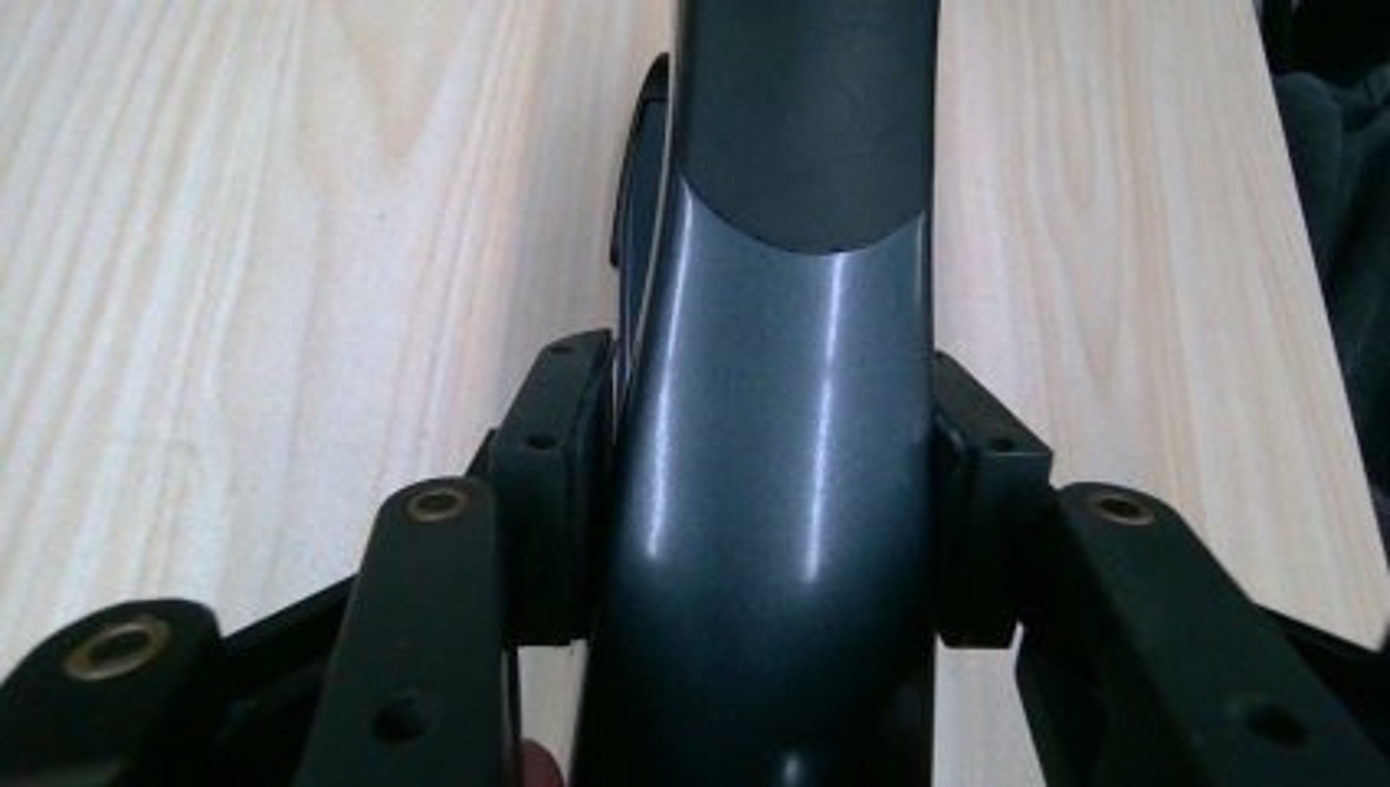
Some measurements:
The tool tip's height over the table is five centimetres.
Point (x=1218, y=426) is zero centimetres above the table.
